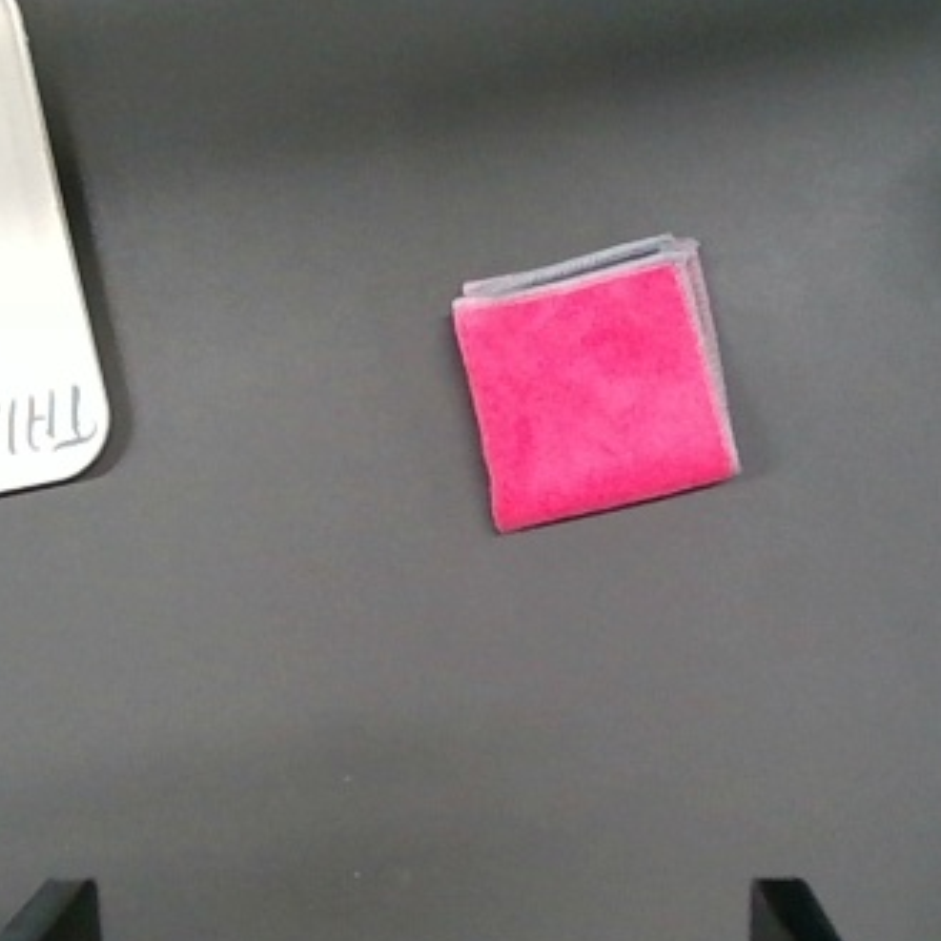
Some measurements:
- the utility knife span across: Can't see any utility knife
- folded pink cloth (x, y): x=593, y=378
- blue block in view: No
